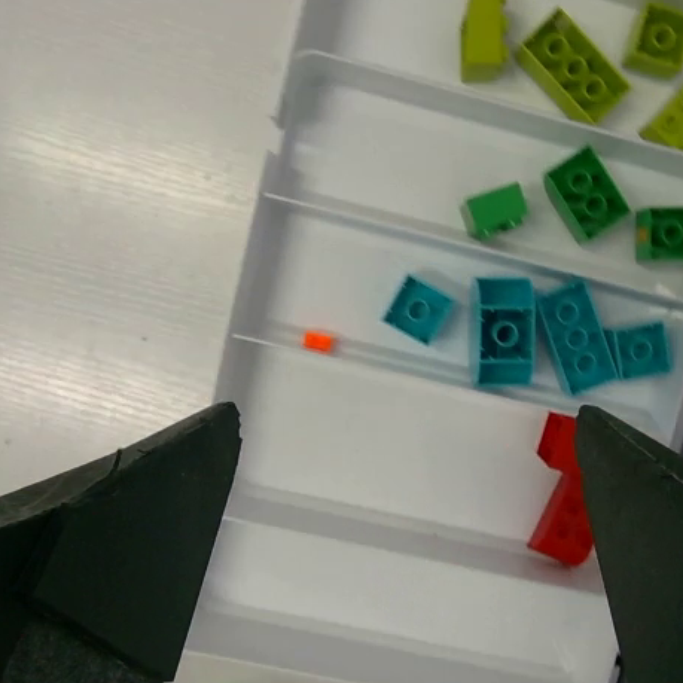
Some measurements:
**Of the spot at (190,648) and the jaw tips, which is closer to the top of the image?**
The jaw tips are nearer the top of the image than the spot at (190,648).

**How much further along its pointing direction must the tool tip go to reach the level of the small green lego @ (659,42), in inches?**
Around 10.9 in forward.

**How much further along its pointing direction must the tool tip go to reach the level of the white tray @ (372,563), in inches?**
Around 2.0 in forward.

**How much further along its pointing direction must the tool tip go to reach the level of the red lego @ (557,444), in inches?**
Around 3.9 in forward.

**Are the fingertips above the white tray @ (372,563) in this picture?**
Yep.

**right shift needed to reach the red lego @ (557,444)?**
Yep.

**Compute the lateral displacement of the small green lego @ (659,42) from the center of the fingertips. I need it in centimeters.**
14.1 cm to the right.

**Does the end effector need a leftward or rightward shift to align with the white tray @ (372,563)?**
From what I can see, left.

